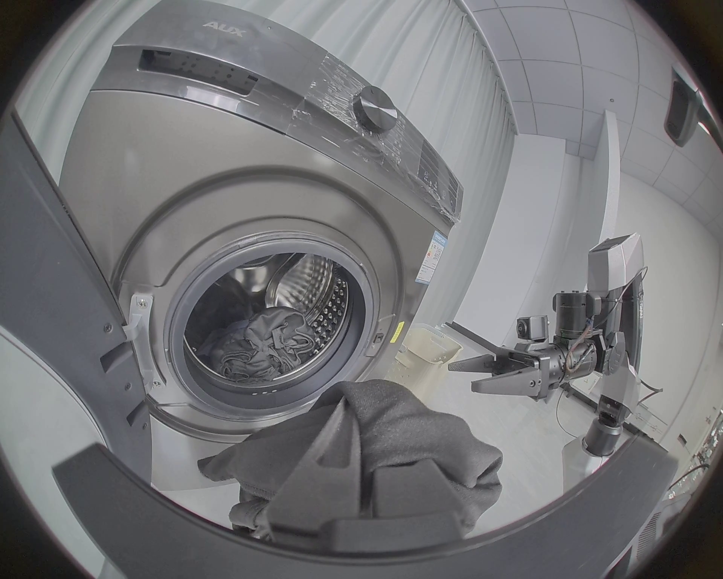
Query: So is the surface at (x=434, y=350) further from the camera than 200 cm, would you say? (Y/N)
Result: N
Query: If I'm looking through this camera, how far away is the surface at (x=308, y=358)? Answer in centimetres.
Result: 45.8 cm
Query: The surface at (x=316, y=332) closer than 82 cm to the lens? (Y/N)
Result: Y
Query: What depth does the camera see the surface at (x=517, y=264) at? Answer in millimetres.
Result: 1918 mm
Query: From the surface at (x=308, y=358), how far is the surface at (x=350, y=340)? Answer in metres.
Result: 0.141 m
